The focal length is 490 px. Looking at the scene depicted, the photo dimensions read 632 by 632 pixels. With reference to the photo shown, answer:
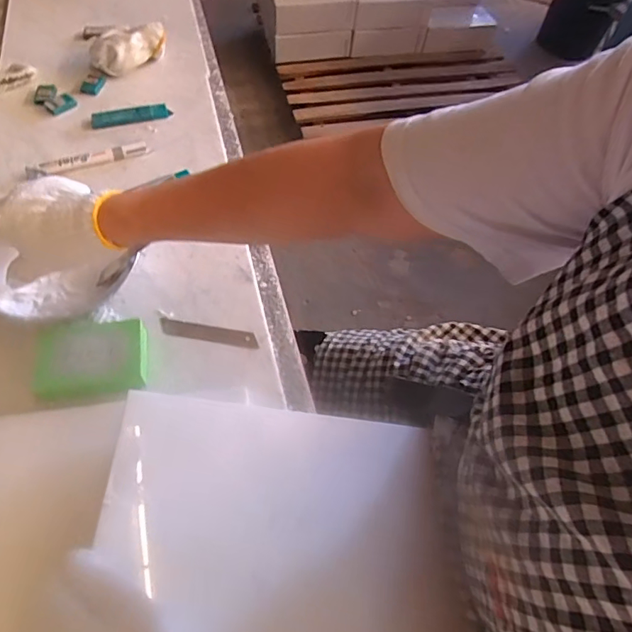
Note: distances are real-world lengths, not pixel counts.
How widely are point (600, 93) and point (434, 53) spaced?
200.1 centimetres

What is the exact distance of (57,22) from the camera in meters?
0.745

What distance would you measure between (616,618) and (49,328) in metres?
0.436

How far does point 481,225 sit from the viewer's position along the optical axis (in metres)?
0.316

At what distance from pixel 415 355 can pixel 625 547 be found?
0.355 meters

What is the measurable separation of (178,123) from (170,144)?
0.141 ft

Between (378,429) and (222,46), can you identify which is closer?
(378,429)

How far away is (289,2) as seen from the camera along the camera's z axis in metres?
1.726

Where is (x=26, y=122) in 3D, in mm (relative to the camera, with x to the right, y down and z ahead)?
(-381, -255, 612)

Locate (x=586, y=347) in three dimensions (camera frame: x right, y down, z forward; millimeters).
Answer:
(122, 14, 230)

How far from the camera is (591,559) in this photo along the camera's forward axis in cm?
21.2

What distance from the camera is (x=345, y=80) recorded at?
183.6 centimetres

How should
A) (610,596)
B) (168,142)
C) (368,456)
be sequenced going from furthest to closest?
(168,142) > (368,456) > (610,596)

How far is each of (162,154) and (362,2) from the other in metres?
1.582

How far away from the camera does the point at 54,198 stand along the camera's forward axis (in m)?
0.387

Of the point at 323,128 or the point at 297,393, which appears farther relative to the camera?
the point at 323,128

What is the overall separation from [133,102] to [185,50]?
0.509 feet

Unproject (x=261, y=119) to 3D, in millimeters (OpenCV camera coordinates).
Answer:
(-199, -708, 1718)

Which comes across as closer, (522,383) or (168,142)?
(522,383)

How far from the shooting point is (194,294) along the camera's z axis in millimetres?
506

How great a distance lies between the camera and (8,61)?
670 millimetres

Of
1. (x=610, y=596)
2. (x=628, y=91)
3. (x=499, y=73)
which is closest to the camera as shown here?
(x=610, y=596)

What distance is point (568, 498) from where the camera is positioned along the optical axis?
22.0 centimetres
